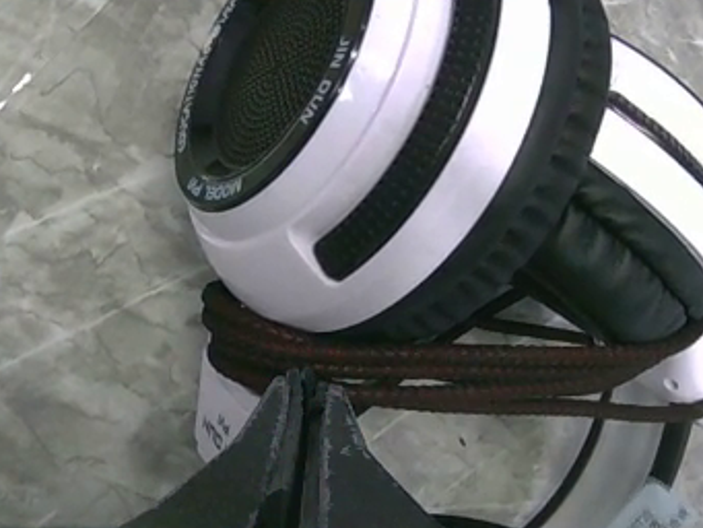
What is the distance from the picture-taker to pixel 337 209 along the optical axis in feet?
0.50

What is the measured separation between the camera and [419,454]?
0.871ft

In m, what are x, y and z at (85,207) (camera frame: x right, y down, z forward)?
(-0.067, -0.014, 0.204)

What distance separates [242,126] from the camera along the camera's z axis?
0.17m

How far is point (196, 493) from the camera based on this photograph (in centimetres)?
9.0

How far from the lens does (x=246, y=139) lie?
0.17m

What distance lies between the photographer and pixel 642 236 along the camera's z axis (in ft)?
0.55

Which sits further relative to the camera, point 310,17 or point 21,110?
point 21,110

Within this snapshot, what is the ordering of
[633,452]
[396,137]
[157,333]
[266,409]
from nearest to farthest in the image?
[266,409] → [396,137] → [157,333] → [633,452]

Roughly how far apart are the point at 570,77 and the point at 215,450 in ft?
0.43

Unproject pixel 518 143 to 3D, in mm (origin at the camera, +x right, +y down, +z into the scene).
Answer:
(30, -21, 146)

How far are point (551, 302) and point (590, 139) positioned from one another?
0.04m

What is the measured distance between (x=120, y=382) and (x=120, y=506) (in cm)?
3.5

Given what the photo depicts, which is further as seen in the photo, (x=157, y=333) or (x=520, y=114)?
(x=157, y=333)

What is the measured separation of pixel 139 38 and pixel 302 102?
0.240 feet

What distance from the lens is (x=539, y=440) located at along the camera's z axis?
29.2 cm

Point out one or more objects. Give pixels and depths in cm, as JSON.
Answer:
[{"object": "white headset", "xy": [475, 93], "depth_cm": 14.2}]

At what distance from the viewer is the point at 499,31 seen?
143mm
